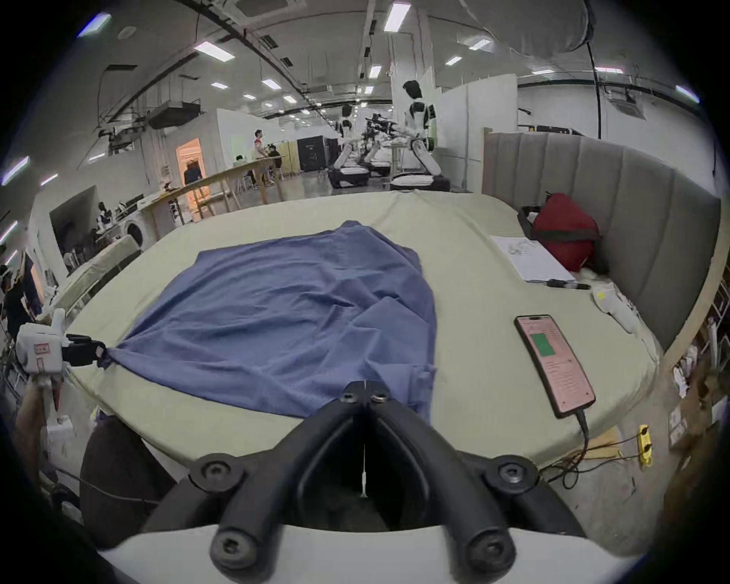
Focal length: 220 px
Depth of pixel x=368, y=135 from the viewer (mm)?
Looks like 3105 mm.

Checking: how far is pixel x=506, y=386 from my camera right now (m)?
Depth: 0.203 m.

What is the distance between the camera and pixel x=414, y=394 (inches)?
I'd estimate 7.9 in.

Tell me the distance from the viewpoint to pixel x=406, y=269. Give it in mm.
It's roughly 350 mm from the lens.

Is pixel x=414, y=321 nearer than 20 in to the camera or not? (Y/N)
Y

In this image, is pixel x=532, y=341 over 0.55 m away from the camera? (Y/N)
N

